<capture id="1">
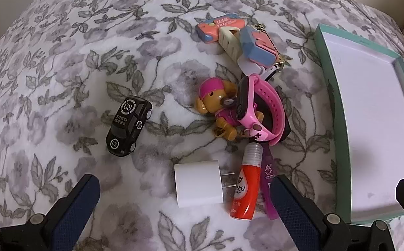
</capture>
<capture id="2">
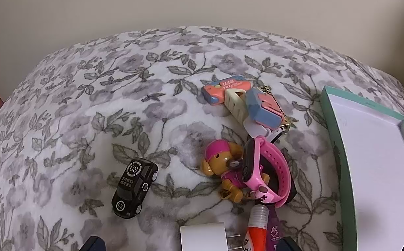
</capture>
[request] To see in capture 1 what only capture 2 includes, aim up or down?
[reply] up
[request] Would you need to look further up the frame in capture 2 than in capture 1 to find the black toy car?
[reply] no
